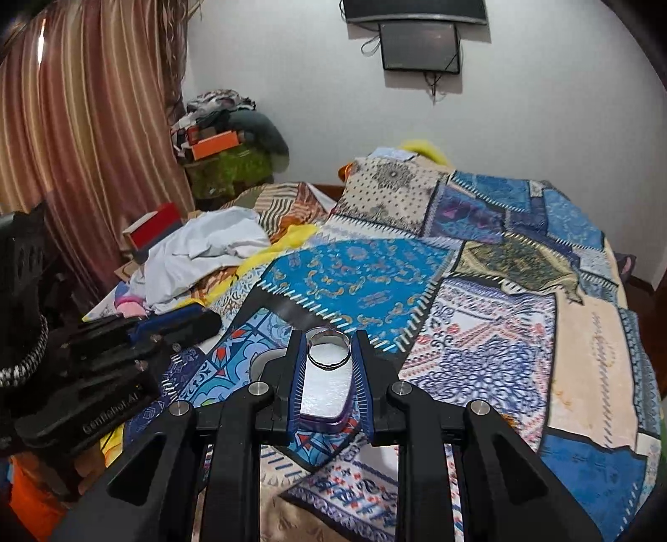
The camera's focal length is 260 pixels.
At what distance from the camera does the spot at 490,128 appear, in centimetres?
About 102.0 centimetres
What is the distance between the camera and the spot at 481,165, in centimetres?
About 116.8 centimetres
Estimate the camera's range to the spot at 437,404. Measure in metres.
About 0.071 metres
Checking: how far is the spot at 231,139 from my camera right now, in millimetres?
About 1279 millimetres
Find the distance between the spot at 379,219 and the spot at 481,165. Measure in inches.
About 40.6 inches
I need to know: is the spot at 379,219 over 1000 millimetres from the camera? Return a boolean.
False
